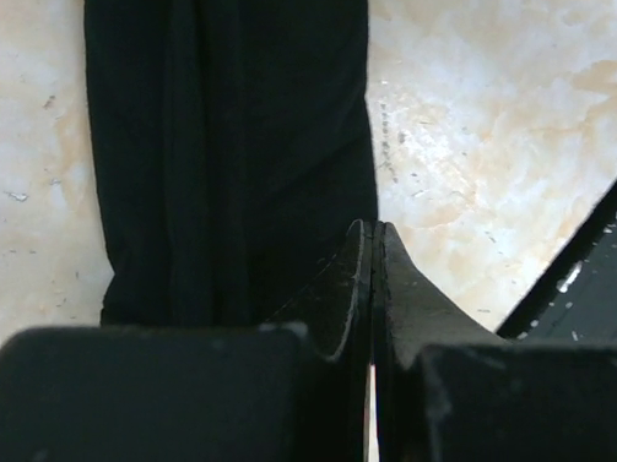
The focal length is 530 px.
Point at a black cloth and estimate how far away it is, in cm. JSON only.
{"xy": [228, 39], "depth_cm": 18.0}
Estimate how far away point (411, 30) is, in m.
0.219
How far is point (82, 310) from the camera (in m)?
0.183
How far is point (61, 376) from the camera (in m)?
0.032
